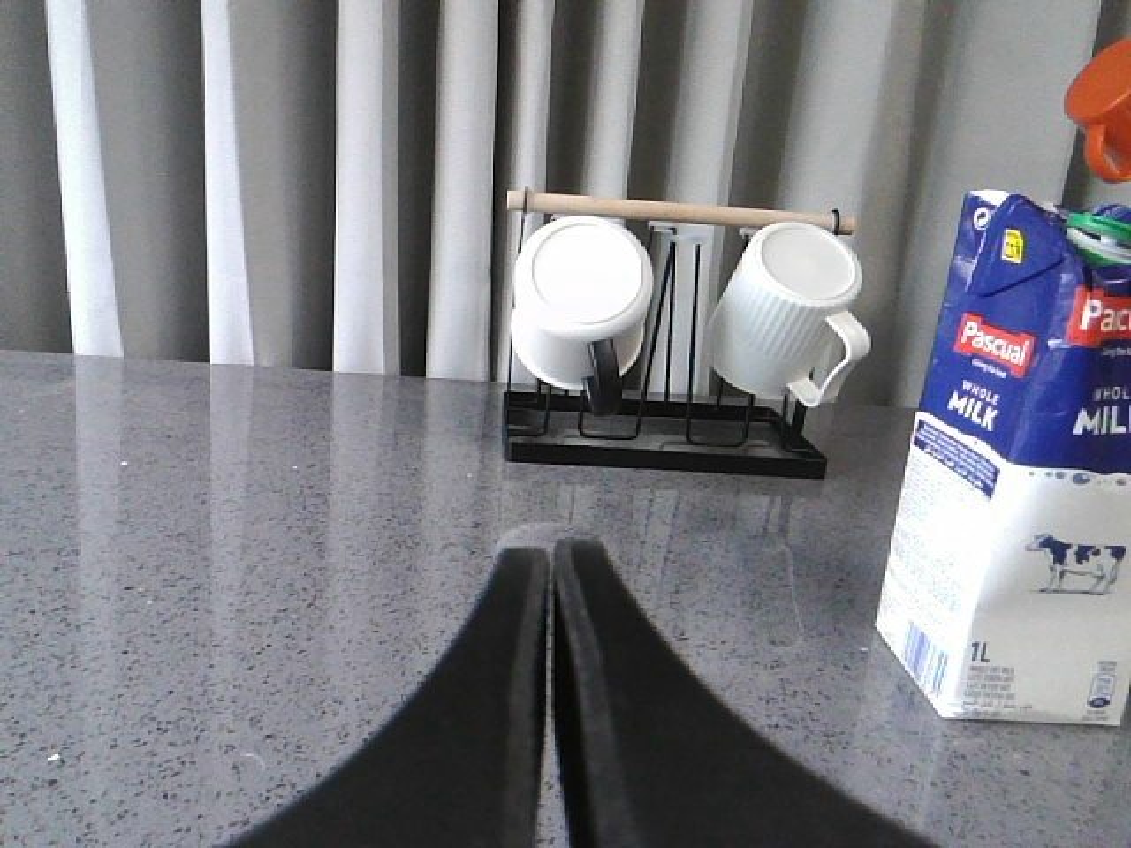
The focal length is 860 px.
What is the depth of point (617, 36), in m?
0.695
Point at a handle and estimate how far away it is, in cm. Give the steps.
Location: (603, 384)
Endpoints: (603, 340), (603, 416)
Size in the image = 416 - 340 = 76 px
Physical size ≈ 4.8 cm
Depth = focal length × physical size / size in the image = 860 × 4.8 / 76 = 54.3 cm
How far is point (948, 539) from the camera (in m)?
0.349
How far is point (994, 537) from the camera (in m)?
0.322
